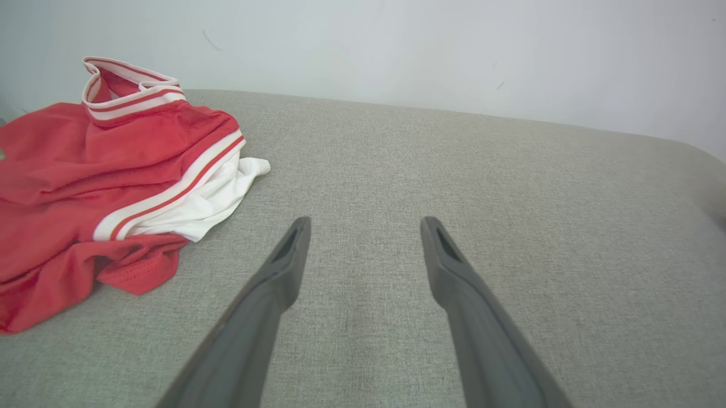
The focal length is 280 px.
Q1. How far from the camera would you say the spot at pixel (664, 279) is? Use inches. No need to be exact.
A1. 9 inches

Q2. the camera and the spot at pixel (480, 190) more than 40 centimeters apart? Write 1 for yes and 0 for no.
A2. 0

